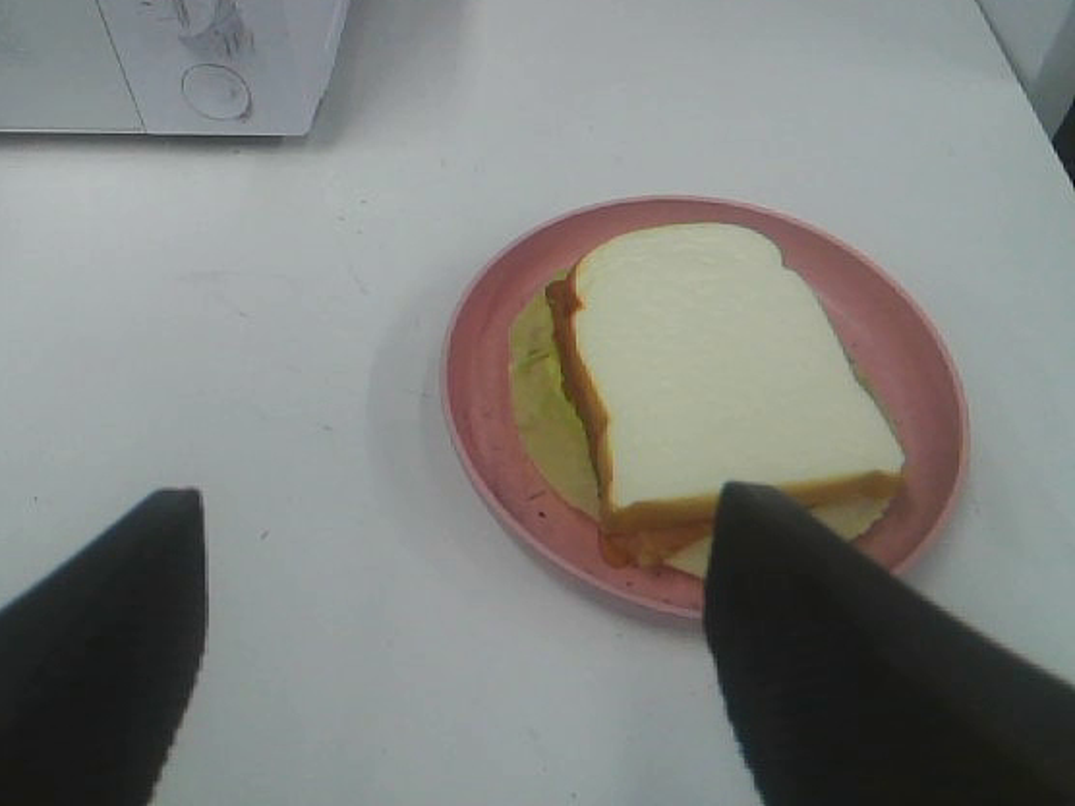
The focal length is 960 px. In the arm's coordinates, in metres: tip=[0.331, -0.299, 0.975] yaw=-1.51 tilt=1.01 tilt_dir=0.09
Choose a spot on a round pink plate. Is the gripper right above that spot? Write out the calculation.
Round pink plate: at (486, 333)
Going straight down, the gripper lands: below the image
Error right in the image ~ 0.009 m
Error up in the image ~ 0.203 m
Image right, in the arm's axes = (cos(yaw), sin(yaw)) = (cos(-1.51), sin(-1.51)) = (0.061, -0.998)
Image up, in the arm's axes = (-sin(yaw), cos(yaw)) = (0.998, 0.061)
Move = error right * image right + error up * image up = 0.009 * (0.061, -0.998) + 0.203 * (0.998, 0.061) = (0.203, 0.003) m
Target = tip + move = (0.331, -0.299) + (0.203, 0.003) = (0.534, -0.296) m
Length of the move = sqrt(0.203**2 + 0.003**2) = 0.203 m
Lined up (within 0.02 m)? 0.203 >= 0.02, so no
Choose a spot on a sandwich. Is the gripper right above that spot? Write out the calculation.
Sandwich: at (718, 364)
Going straight down, the gripper lands: below the image
Error right in the image ~ 0.098 m
Error up in the image ~ 0.159 m
Image right, in the arm's axes = (cos(yaw), sin(yaw)) = (cos(-1.51), sin(-1.51)) = (0.061, -0.998)
Image up, in the arm's axes = (-sin(yaw), cos(yaw)) = (0.998, 0.061)
Move = error right * image right + error up * image up = 0.098 * (0.061, -0.998) + 0.159 * (0.998, 0.061) = (0.165, -0.088) m
Target = tip + move = (0.331, -0.299) + (0.165, -0.088) = (0.496, -0.387) m
Length of the move = sqrt(0.165**2 + (-0.088)**2) = 0.187 m
Lined up (within 0.02 m)? 0.187 >= 0.02, so no
